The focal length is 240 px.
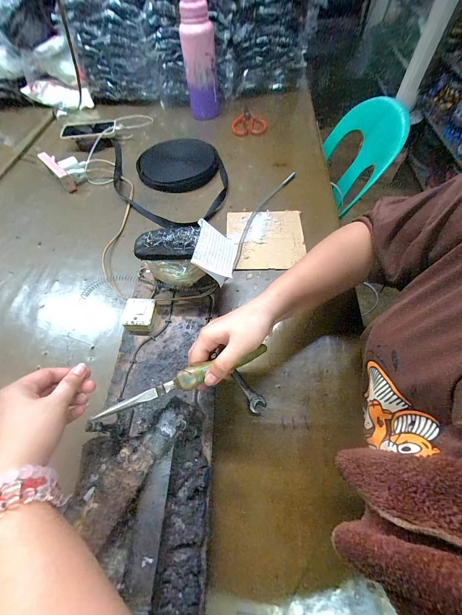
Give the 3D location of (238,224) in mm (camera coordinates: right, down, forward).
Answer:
(15, -178, 516)

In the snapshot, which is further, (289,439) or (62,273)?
(62,273)

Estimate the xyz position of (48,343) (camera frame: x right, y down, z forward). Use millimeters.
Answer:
(-304, 61, 397)

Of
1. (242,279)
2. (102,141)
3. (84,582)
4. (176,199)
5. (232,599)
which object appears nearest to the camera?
(84,582)

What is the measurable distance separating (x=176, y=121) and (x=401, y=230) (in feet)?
2.749

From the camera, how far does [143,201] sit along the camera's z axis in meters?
0.562

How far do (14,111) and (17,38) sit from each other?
0.189 meters

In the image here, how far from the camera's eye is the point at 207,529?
9.91 inches

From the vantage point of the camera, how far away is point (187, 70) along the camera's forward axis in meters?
0.628

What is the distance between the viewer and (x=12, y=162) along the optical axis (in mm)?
647

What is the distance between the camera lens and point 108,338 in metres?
0.400

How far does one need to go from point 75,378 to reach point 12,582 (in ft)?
0.509

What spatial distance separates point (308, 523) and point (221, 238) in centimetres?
38.3

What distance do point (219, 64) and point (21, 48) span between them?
1.726 feet

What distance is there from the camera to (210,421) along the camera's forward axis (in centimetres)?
31.0

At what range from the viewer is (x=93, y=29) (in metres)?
0.582

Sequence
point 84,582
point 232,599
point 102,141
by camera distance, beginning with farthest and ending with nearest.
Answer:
point 102,141 > point 232,599 > point 84,582

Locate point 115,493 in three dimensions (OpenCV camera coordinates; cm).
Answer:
(-11.1, 17.9, 23.0)

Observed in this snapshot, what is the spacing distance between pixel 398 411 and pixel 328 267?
0.177 meters

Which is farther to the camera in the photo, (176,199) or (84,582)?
(176,199)

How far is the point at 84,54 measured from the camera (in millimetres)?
639

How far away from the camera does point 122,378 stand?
0.338 meters

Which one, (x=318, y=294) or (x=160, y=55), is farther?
(x=160, y=55)
